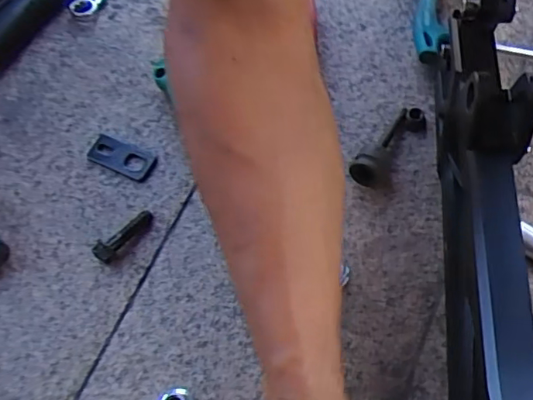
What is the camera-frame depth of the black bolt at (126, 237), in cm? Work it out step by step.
Opposite edges: (94, 257), (153, 215)
Actual span across the view ≈ 5.2 cm
Span in the image = sqrt((153 - 94)^2 + (257 - 215)^2) = 72 px
Focal length ≈ 550 px
Depth = focal length * actual span / span in the image = 550 * 5.2 / 72 = 39.7 cm
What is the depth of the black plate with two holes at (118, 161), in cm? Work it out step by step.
Opposite edges: (91, 145), (152, 172)
Actual span across the view ≈ 5.3 cm
Span in the image = sqrt((152 - 91)^2 + (172 - 145)^2) = 67 px
Depth = focal length * actual span / span in the image = 550 * 5.3 / 67 = 43.5 cm
